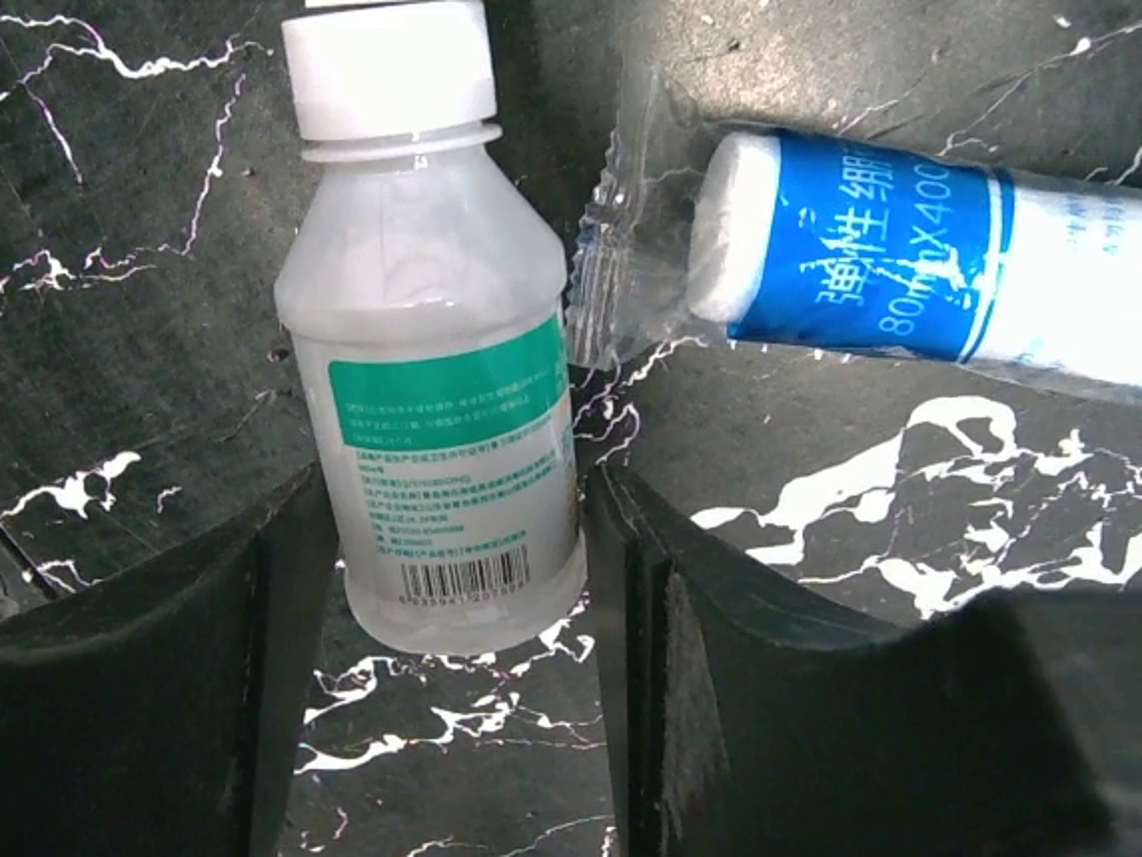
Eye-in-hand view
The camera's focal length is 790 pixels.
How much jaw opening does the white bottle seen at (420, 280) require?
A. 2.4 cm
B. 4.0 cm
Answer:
B
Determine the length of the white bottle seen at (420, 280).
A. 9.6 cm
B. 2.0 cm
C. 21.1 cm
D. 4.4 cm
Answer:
A
